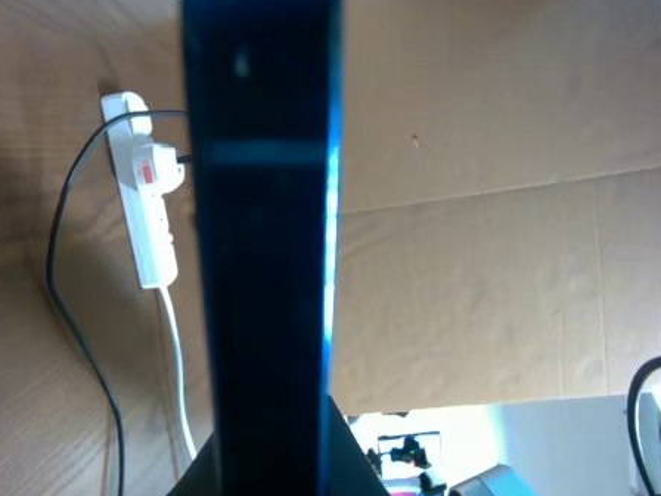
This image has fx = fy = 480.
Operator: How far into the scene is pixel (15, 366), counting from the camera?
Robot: 30.4 cm.
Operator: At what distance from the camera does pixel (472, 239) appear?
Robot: 90.8 cm.
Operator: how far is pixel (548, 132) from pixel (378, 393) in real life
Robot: 57.9 cm.
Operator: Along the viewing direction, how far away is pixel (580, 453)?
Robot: 328.9 cm.
